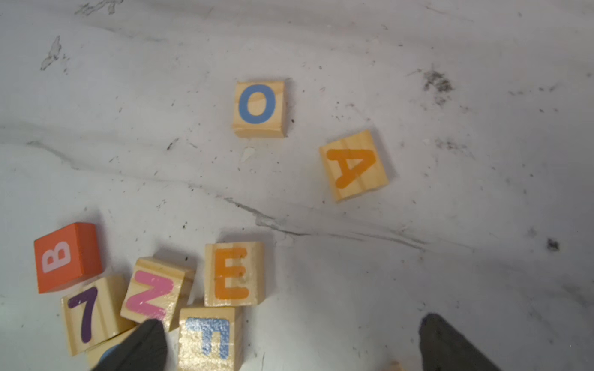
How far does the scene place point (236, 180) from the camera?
0.583 ft

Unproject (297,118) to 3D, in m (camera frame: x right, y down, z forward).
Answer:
(0.000, -0.040, 0.181)

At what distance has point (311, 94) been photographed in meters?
0.183

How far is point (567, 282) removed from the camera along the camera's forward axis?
0.493ft

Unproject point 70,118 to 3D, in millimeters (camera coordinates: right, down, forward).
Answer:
(-162, -45, 199)

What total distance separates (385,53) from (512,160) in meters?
0.093

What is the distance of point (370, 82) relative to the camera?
180mm

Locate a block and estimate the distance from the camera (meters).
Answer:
[354, 166], 0.157 meters

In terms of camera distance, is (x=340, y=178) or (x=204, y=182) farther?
(x=204, y=182)

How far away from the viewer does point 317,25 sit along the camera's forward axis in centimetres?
19.1

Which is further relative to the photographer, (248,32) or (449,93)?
(248,32)

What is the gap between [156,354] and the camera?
93mm

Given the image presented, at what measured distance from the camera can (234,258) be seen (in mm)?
155

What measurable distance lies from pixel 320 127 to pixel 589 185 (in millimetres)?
145

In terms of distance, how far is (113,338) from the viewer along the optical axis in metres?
0.154

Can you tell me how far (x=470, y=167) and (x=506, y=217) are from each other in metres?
0.030

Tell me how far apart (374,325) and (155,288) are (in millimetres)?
117
